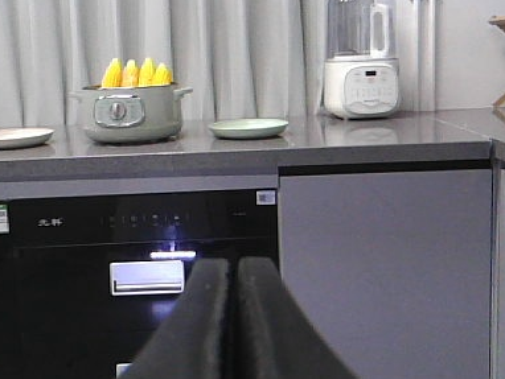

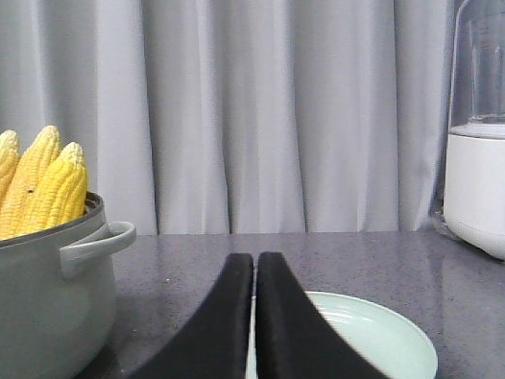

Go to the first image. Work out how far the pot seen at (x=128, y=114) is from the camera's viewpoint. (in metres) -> about 1.48 meters
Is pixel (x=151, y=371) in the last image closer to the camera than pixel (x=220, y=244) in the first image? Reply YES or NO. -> YES
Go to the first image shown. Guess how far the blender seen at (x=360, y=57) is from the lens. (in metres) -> about 1.82 meters
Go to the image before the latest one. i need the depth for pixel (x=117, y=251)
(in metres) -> about 1.46 meters
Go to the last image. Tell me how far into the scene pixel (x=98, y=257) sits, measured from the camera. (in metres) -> about 0.36 meters
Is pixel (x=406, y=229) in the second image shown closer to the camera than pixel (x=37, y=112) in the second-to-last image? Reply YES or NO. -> YES
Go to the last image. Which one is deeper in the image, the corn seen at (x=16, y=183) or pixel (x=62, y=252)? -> the corn seen at (x=16, y=183)
